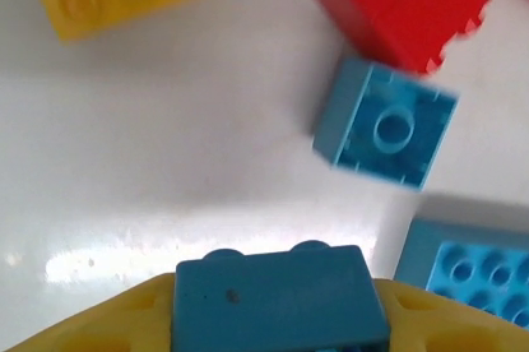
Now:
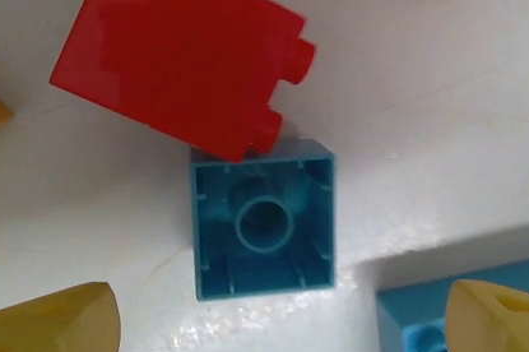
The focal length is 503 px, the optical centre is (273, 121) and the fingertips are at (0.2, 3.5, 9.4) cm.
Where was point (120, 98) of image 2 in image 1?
out of view
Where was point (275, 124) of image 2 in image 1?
[441, 61]
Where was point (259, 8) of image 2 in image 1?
out of view
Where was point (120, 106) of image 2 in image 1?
[367, 3]
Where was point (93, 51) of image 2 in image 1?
out of view
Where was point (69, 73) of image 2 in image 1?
out of view
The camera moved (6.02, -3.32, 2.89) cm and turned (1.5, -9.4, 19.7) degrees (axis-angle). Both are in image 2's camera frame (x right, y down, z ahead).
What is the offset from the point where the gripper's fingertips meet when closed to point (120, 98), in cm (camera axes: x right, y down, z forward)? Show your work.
Match in image 1: out of view, so can't triangulate
Depth by eye ≈ 9.2 cm
Right of the camera = (x - centre x) * depth / focal length = (120 - 273) * 9.2 / 503 = -2.8 cm
Down from the camera = (y - centre y) * depth / focal length = (98 - 121) * 9.2 / 503 = -0.4 cm
Offset = (right, down, depth) - fingertips = (-2.8, -0.4, 9.2) - (0.2, 3.5, 9.4) = (-3.0, -3.9, -0.2) cm
If I closed now, would that point be between the fingertips? no
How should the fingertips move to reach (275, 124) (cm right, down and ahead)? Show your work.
Match in image 1: (441, 61)
Lens distortion: small
Without the rotation = (441, 61) rotated by (-1.5, 9.4, -19.7) degrees = (505, -1)
Shift in x = 505 - 275 = 230 px
Pixels from centre = 505 - 273 = 232 px
Depth = (focal length * move right - pixels from centre * move ahead) / shift = (503 * 6.02 - 232 * 2.89) / 230 = (3028.06 - 670.48) / 230 = 2357.58 / 230 = 10.3 cm
Right of the camera = (x - centre x) * depth / focal length = (275 - 273) * 10.3 / 503 = 0.0 cm
Down from the camera = (y - centre y) * depth / focal length = (124 - 121) * 10.3 / 503 = 0.1 cm
Offset = (right, down, depth) - fingertips = (0.0, 0.1, 10.3) - (0.2, 3.5, 9.4) = (-0.2, -3.4, 0.9) cm
If I closed now, would that point be between the fingertips? no
